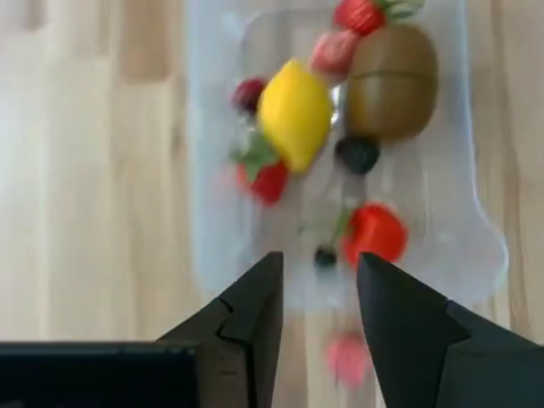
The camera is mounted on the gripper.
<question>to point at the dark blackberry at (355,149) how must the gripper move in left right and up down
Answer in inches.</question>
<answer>right by 1 inch and up by 0 inches</answer>
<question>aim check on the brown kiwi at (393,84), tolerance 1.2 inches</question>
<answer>no</answer>
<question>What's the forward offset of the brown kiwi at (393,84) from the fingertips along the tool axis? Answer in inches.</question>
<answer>4 inches</answer>
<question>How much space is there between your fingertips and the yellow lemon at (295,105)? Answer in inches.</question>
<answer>5 inches</answer>
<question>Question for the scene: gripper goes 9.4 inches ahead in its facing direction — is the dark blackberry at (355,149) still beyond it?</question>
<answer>no</answer>
